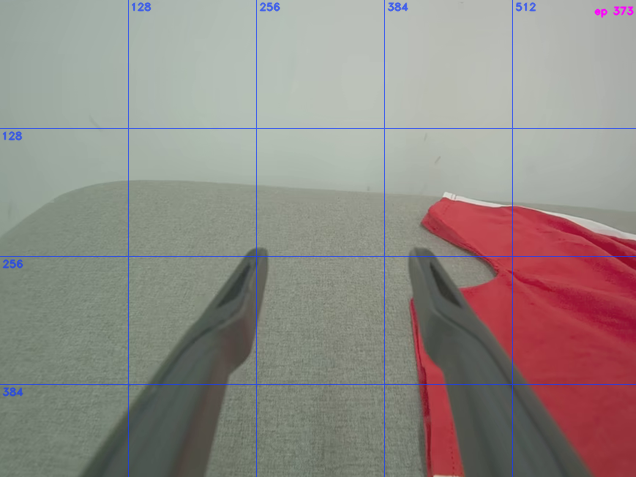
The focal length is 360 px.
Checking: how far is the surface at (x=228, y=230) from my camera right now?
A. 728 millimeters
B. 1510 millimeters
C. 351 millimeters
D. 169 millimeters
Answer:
C. 351 millimeters
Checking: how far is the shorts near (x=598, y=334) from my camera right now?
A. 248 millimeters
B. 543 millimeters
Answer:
A. 248 millimeters
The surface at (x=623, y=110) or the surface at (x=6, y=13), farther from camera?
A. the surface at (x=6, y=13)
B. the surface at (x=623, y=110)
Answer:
B. the surface at (x=623, y=110)
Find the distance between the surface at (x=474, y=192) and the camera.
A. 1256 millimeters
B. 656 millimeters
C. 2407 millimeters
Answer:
B. 656 millimeters
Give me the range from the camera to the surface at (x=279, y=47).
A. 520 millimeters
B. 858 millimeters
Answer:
A. 520 millimeters
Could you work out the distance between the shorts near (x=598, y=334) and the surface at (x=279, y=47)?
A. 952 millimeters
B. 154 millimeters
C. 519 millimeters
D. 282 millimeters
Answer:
C. 519 millimeters
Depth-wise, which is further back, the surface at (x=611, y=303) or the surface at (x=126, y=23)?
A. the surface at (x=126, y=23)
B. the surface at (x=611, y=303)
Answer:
A. the surface at (x=126, y=23)
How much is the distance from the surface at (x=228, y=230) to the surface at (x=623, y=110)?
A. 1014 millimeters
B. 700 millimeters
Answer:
B. 700 millimeters
